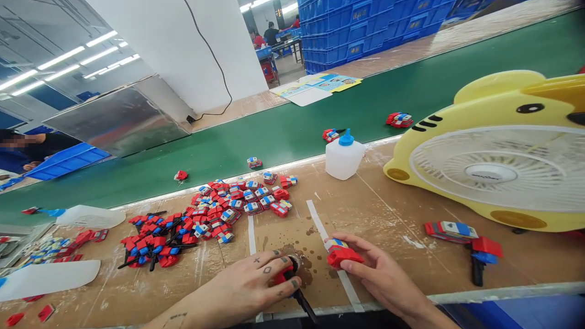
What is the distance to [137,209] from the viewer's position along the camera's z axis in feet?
1.551

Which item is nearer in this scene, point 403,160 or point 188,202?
point 403,160

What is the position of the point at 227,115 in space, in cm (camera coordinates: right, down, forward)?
(-48.5, -48.2, 98.9)

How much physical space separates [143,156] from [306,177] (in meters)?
1.092

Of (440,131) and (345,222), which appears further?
(345,222)

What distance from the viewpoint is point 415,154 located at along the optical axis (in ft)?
1.083

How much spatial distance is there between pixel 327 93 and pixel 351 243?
0.920 meters

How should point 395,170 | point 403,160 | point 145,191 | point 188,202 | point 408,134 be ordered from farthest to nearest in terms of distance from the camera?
point 145,191 > point 188,202 > point 395,170 > point 403,160 > point 408,134

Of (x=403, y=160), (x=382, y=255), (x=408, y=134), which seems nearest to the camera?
(x=382, y=255)

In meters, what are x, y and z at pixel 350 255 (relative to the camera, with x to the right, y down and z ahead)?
(0.090, 0.192, 0.253)

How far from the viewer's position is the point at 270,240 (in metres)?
0.346

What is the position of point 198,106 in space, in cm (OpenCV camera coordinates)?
(-78.3, -64.2, 106.9)

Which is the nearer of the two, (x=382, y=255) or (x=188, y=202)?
(x=382, y=255)

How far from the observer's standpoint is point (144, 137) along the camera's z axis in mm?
797

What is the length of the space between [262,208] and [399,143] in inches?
14.51

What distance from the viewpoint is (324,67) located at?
1.226 metres

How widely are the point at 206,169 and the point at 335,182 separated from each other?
0.557 meters

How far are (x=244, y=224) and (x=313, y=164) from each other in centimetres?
32.0

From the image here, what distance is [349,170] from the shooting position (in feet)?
1.340

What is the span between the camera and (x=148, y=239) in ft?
1.122

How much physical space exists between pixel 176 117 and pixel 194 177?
63.2 cm

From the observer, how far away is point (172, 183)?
1.829 feet

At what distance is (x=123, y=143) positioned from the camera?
2.655 feet
